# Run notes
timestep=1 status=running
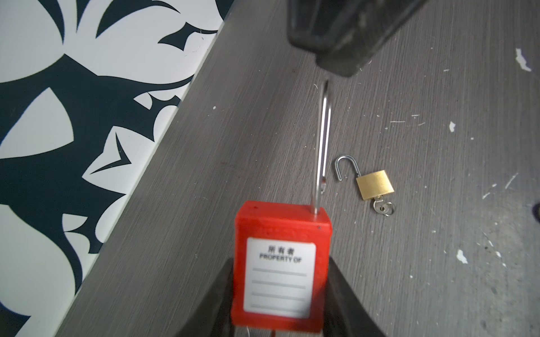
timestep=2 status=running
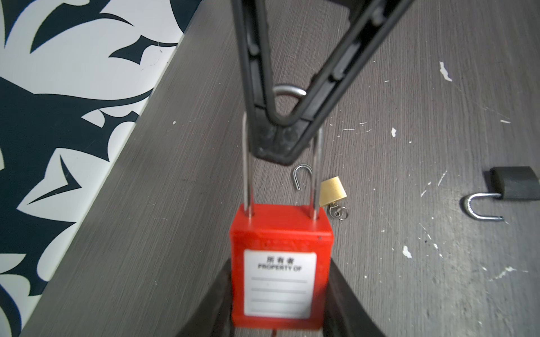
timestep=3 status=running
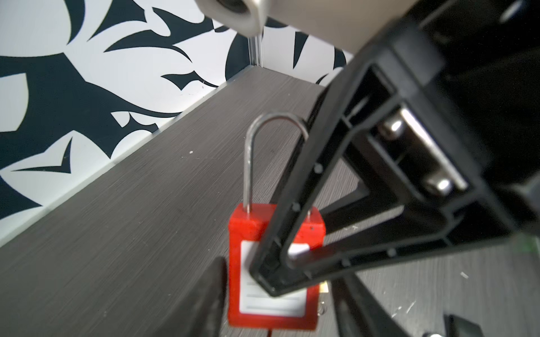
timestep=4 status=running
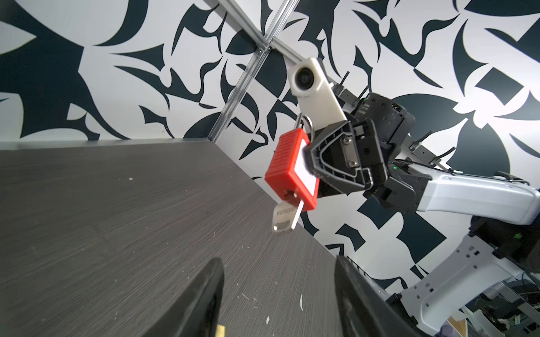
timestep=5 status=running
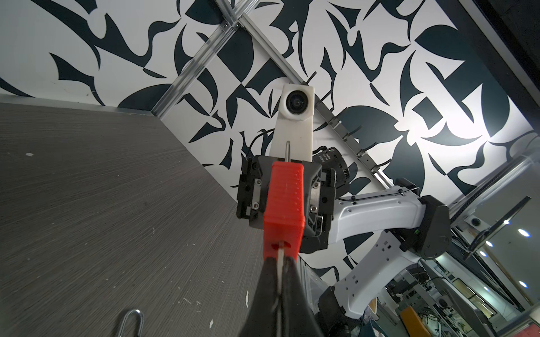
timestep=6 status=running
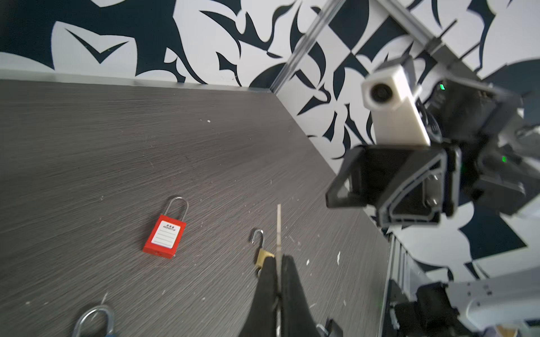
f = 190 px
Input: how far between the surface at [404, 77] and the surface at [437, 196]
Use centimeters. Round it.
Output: About 10 centimeters.
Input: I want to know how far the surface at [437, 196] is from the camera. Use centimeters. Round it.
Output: About 17 centimeters.
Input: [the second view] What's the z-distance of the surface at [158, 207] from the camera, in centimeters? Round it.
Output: About 32 centimeters.
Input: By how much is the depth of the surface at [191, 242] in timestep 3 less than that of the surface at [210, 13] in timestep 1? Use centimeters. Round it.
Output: 23 centimeters.
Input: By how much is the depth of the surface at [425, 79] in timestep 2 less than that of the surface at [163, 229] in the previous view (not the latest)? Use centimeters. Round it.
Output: 12 centimeters.
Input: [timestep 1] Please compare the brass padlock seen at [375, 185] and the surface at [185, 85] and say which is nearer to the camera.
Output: The brass padlock seen at [375, 185].
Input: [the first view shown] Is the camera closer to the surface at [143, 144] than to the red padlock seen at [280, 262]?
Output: No.
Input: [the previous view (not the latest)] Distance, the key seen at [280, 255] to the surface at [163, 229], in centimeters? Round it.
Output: About 39 centimeters.
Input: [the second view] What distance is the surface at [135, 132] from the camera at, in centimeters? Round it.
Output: About 41 centimeters.
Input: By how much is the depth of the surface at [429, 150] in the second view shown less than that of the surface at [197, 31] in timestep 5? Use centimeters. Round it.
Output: 37 centimeters.
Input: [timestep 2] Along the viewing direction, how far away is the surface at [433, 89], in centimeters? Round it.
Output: About 26 centimeters.
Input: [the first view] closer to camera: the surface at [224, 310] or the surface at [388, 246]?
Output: The surface at [224, 310].
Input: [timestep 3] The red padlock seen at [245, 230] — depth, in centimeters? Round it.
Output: About 7 centimeters.
